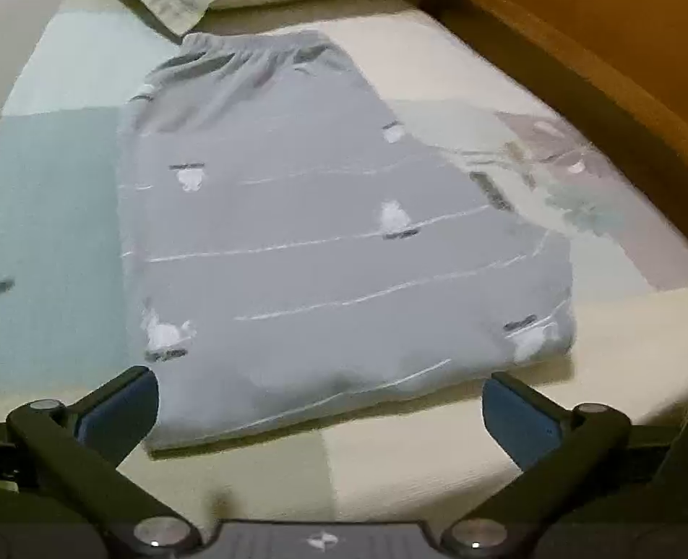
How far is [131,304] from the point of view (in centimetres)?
21.5

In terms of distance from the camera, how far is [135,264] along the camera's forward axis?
22.7 centimetres

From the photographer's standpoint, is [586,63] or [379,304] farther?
[586,63]

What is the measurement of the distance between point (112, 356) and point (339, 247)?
11.6cm

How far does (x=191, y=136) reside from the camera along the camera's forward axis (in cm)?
29.8

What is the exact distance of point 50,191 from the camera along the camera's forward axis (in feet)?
0.89

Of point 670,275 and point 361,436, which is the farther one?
point 670,275

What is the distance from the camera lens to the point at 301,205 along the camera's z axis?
0.27 meters

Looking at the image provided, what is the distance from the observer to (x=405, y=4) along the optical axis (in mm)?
686

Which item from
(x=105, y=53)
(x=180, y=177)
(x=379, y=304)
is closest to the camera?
(x=379, y=304)

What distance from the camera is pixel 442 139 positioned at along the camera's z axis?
38.3 cm

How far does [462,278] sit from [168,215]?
5.70 inches

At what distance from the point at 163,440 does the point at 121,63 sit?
354 millimetres

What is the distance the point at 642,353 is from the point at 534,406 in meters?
0.20

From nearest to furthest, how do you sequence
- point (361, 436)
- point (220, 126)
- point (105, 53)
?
point (361, 436) → point (220, 126) → point (105, 53)

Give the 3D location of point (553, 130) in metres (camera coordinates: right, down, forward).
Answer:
(0.194, -0.135, 0.456)

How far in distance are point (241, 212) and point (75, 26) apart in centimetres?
37.1

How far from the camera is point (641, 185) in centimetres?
41.4

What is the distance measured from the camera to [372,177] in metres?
0.30

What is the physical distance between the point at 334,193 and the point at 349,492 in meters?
0.15

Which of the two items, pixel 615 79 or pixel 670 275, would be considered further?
pixel 615 79

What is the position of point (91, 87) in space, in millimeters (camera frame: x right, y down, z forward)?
(-196, -148, 367)

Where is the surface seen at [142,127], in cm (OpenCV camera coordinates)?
(-12.2, -9.2, 30.2)
